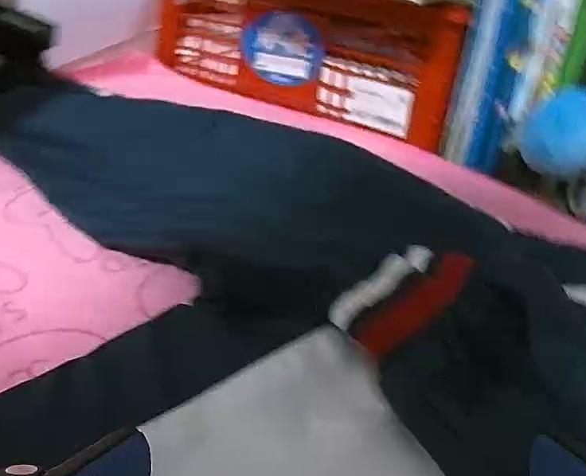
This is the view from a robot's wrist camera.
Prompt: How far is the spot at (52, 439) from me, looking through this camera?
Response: 17.6 cm.

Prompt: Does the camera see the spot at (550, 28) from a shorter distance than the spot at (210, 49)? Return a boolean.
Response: true

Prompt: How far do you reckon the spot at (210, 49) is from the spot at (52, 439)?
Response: ~53.7 cm

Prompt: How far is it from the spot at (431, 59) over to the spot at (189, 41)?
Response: Roughly 29.6 cm.

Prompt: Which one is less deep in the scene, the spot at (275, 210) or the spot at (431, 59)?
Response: The spot at (275, 210), by the look of it.

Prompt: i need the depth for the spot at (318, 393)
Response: Estimated at 21.1 cm.

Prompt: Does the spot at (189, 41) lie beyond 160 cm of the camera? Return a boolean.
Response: false

